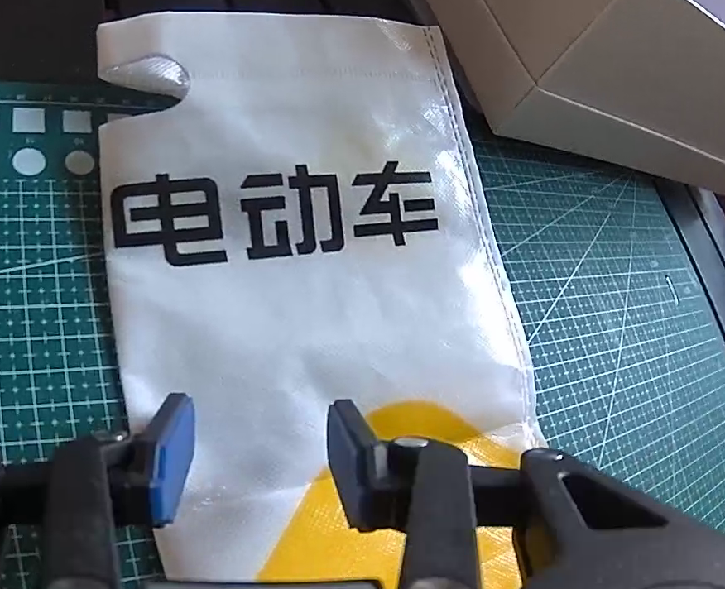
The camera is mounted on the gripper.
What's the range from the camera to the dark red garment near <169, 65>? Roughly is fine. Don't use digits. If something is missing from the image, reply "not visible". not visible
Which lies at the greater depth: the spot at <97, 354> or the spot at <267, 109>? The spot at <267, 109>
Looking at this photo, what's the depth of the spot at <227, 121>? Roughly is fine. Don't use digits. Twenty centimetres
